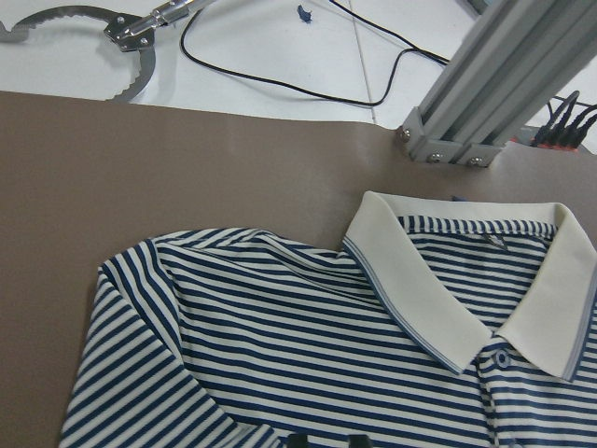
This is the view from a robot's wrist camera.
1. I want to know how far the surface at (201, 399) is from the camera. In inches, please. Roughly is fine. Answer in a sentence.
The surface at (201, 399) appears at a camera distance of 8 inches.
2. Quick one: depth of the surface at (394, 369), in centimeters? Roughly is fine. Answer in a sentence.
The z-distance from the camera to the surface at (394, 369) is 24 centimeters.
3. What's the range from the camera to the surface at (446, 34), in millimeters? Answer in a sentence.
Measured from the camera, the surface at (446, 34) is 590 millimeters away.
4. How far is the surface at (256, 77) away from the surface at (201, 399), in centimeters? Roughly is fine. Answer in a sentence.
Taking depth into account, the surface at (256, 77) and the surface at (201, 399) are 35 centimeters apart.
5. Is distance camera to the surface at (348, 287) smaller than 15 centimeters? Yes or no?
No.
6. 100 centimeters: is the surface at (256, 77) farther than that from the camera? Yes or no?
No.
